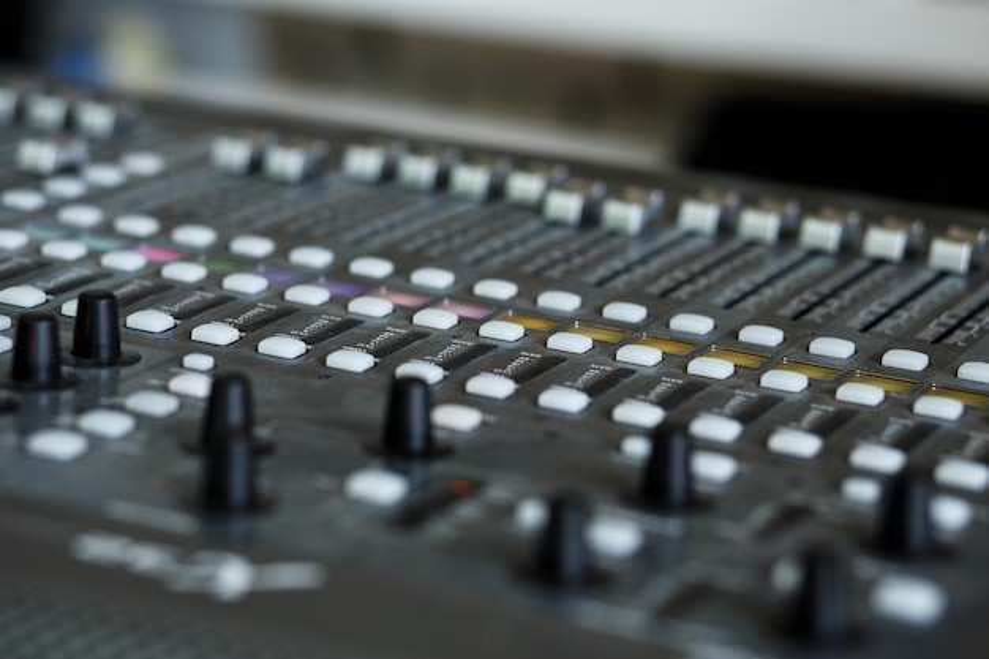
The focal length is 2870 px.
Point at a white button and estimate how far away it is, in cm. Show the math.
Position in the image: (909, 601)
Edges: (869, 594), (947, 606)
Apparent size = sqrt((947 - 869)**2 + (606 - 594)**2) = 79 px
Actual size ~ 1.4 cm
Distance = focal length * actual size / apparent size = 2870 * 1.4 / 79 = 50.9 cm
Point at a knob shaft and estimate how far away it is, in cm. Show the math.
Position in the image: (822, 598)
Edges: (817, 642), (825, 547)
Apparent size = sqrt((825 - 817)**2 + (642 - 547)**2) = 95 px
Actual size ~ 1.6 cm
Distance = focal length * actual size / apparent size = 2870 * 1.6 / 95 = 48.3 cm
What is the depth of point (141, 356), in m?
0.64
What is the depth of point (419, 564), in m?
0.52
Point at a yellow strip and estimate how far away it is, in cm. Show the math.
Position in the image: (667, 343)
Edges: (632, 342), (695, 348)
Apparent size = sqrt((695 - 632)**2 + (348 - 342)**2) = 63 px
Actual size ~ 1.5 cm
Distance = focal length * actual size / apparent size = 2870 * 1.5 / 63 = 68.3 cm
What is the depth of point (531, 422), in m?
0.60
